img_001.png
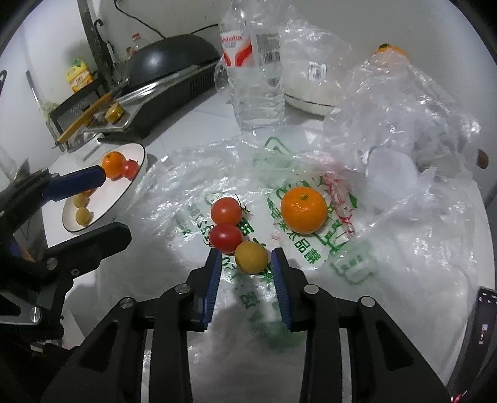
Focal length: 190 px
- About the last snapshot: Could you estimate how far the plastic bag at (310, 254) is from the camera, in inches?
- ~5.9 inches.
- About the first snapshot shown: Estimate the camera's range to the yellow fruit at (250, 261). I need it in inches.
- ~5.3 inches.
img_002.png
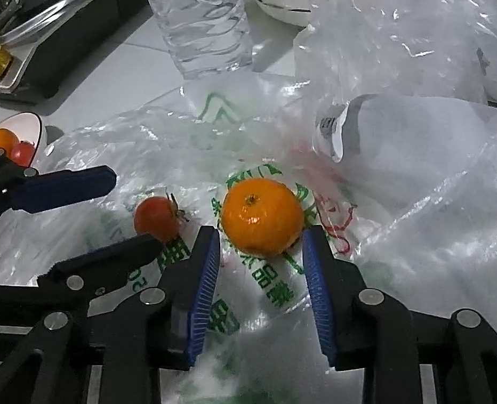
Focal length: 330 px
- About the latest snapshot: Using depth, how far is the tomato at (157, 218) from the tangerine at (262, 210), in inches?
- ~2.5 inches.
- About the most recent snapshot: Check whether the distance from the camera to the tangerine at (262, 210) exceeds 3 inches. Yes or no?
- Yes.
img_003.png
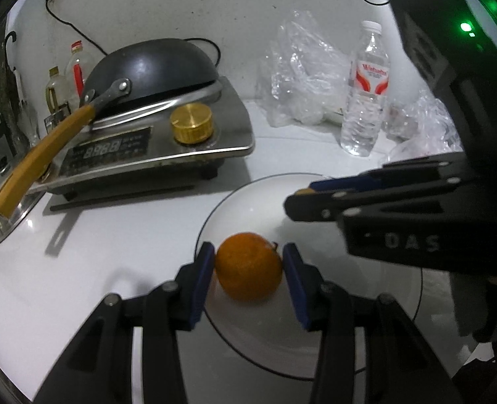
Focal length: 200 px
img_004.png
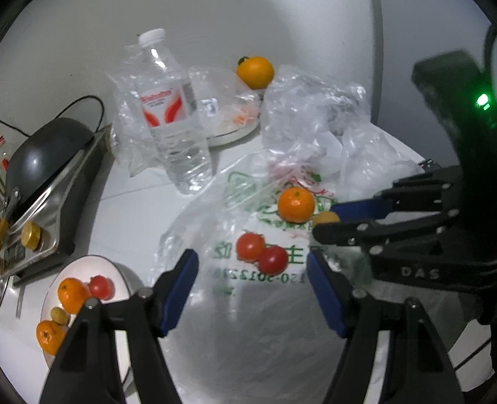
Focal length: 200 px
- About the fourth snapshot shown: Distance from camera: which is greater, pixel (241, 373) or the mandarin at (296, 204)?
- The mandarin at (296, 204).
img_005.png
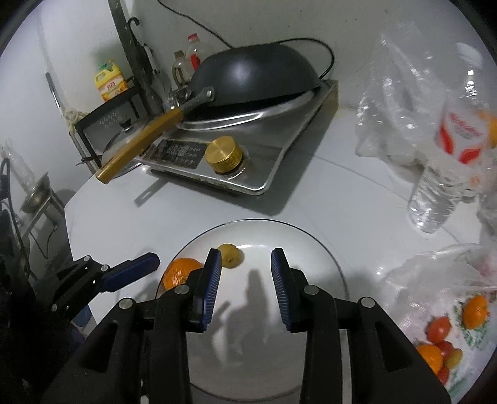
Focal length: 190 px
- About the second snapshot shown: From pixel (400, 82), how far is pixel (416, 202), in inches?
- ~1.9 inches.
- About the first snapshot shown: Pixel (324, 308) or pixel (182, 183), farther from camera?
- Pixel (182, 183).
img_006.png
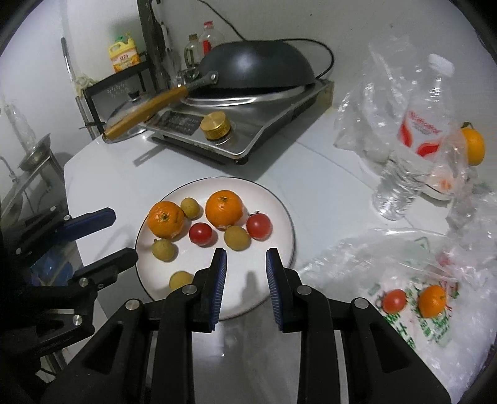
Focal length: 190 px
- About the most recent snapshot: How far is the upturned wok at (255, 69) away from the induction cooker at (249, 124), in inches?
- ~6.3 inches.
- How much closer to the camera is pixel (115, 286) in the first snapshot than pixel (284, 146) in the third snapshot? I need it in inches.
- 6.4 inches.
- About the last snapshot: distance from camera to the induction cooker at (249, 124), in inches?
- ~10.0 inches.
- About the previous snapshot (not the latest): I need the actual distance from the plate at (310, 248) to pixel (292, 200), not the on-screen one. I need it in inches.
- ~3.7 inches.
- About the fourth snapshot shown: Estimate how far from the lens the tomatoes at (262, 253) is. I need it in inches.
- ~6.8 inches.
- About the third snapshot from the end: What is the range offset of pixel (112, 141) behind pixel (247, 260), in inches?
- ~4.2 inches.
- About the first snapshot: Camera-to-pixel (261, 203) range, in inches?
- ~7.4 inches.
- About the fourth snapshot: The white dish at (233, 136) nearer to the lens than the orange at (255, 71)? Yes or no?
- Yes.
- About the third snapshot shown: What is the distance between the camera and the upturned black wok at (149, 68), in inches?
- ~9.1 inches.
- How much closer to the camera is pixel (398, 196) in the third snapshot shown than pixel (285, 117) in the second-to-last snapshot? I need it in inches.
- 7.3 inches.
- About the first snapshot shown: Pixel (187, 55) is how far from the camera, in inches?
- ~13.7 inches.
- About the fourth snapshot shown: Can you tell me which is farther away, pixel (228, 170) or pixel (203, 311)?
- Pixel (228, 170).
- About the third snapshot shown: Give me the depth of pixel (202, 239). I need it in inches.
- ~5.5 inches.
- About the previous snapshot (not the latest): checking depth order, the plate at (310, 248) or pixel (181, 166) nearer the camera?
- The plate at (310, 248).
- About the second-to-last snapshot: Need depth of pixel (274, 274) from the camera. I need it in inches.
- ~4.1 inches.
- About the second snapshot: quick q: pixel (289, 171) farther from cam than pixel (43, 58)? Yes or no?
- No.
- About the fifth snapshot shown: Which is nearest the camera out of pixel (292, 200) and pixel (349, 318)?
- Pixel (349, 318).
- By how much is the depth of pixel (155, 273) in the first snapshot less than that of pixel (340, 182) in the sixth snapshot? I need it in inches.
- 4.6 inches.
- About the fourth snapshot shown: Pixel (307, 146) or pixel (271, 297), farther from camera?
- Pixel (307, 146).
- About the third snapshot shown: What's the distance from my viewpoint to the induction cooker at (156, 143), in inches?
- ~6.9 inches.
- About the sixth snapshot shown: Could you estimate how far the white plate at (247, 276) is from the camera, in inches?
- ~7.3 inches.
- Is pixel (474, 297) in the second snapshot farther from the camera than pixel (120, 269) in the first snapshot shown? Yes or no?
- No.
